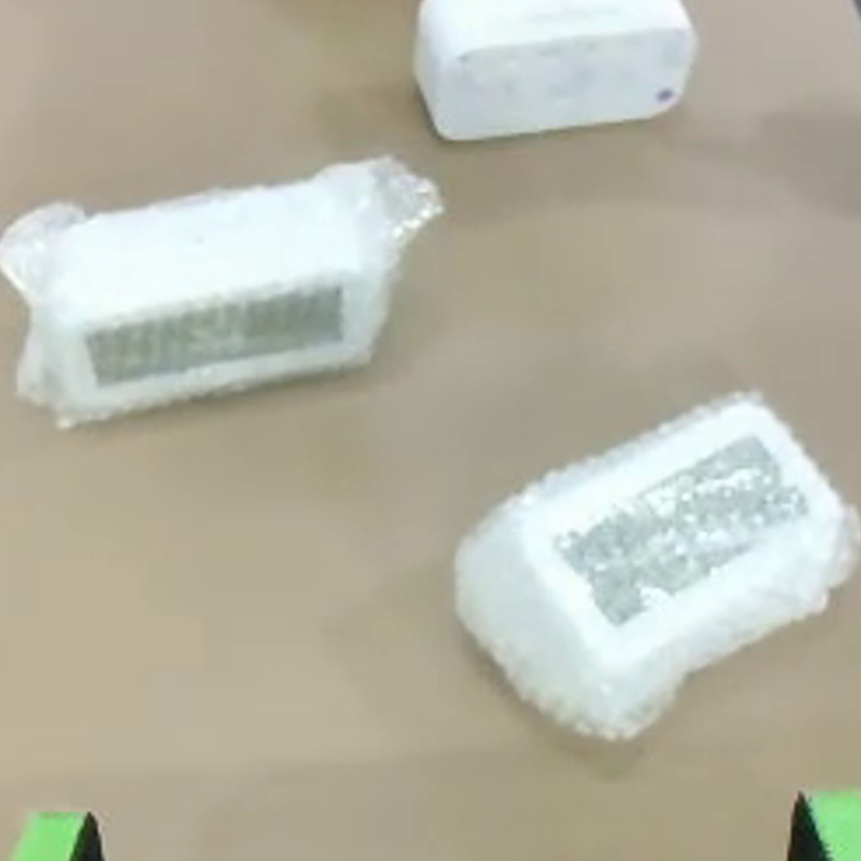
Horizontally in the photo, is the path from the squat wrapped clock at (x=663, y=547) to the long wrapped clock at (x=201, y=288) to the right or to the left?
left
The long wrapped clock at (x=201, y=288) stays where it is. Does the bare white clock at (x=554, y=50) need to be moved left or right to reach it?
left
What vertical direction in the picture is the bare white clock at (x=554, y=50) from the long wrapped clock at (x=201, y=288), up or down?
up
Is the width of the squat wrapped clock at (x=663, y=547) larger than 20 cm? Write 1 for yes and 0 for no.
0
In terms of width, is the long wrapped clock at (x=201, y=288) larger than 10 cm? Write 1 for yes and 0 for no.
0
